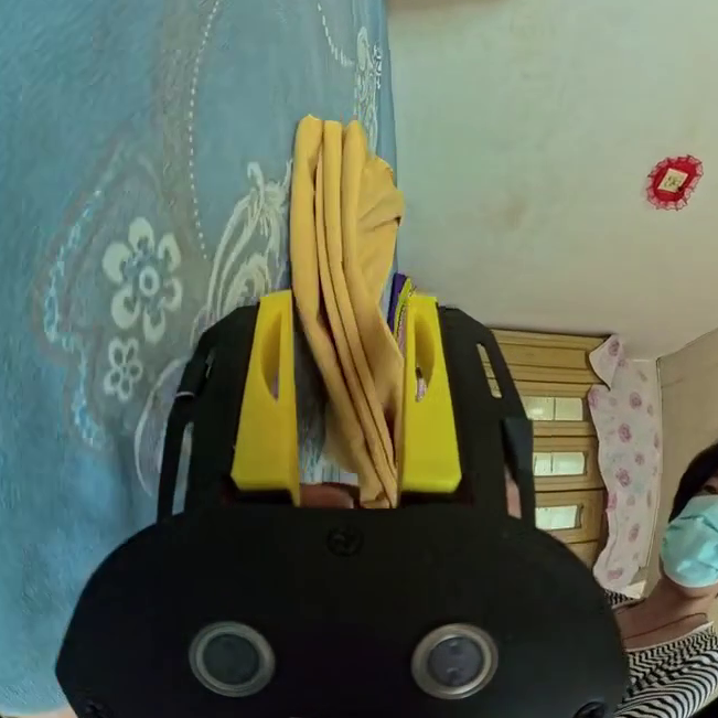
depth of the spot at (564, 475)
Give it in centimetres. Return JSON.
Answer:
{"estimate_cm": 247.3}
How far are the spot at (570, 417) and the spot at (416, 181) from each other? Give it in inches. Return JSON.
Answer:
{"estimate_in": 100.5}
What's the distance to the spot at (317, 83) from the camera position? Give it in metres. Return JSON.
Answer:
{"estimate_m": 0.261}
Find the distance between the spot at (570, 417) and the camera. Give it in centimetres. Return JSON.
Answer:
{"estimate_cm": 255.8}
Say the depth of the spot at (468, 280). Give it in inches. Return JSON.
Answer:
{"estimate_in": 84.7}
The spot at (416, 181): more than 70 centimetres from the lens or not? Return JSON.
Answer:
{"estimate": true}
